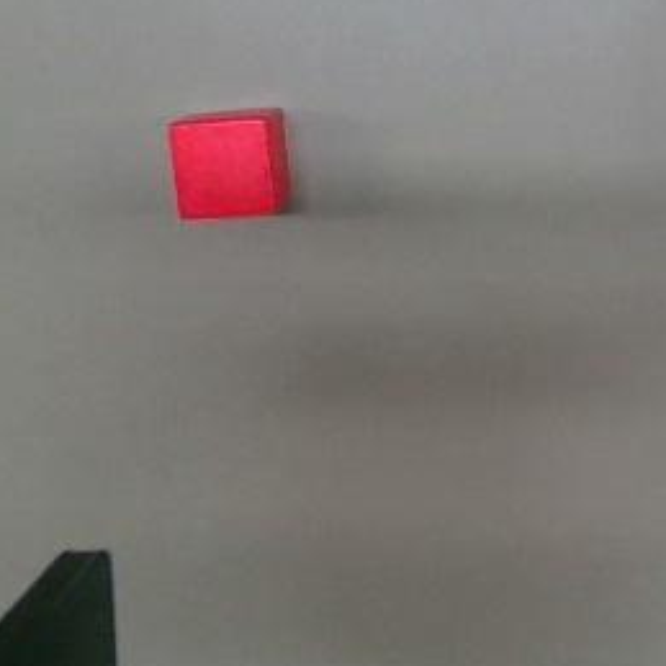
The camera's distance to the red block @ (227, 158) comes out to 493 mm.
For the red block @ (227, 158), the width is 56 mm.
